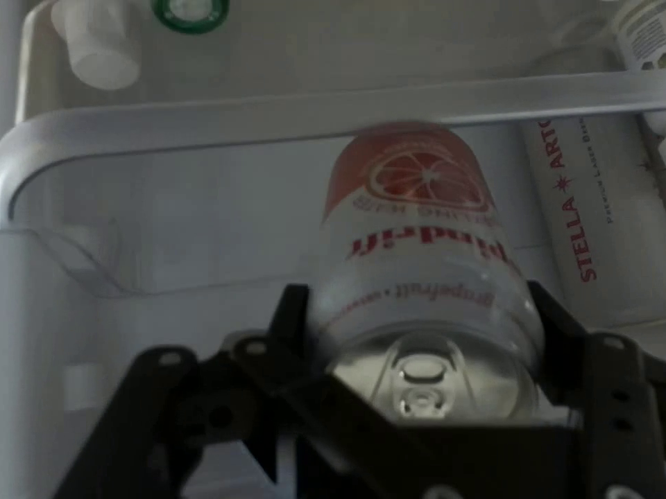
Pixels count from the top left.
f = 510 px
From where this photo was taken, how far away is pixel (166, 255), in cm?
Somewhere near 28.0 centimeters.
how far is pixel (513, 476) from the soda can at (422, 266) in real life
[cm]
Straight line: 5.9 centimeters.
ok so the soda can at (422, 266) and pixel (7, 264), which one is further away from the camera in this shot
It would be pixel (7, 264).
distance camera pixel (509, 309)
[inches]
Pixel (509, 309) sits about 5.2 inches away.
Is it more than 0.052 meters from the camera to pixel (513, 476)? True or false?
True.
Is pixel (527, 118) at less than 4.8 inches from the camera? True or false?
False.
